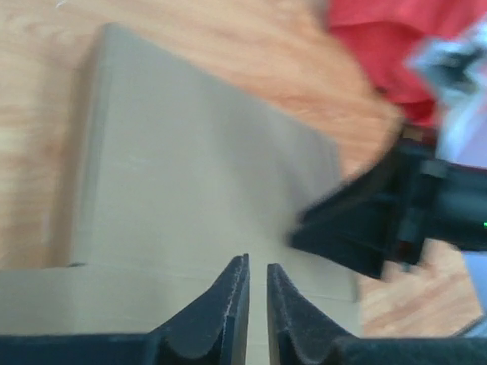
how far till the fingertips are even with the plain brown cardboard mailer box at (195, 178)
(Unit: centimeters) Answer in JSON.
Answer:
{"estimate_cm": 12.1}
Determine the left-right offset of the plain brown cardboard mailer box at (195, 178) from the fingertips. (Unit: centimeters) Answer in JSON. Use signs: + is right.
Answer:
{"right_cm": -4.7}
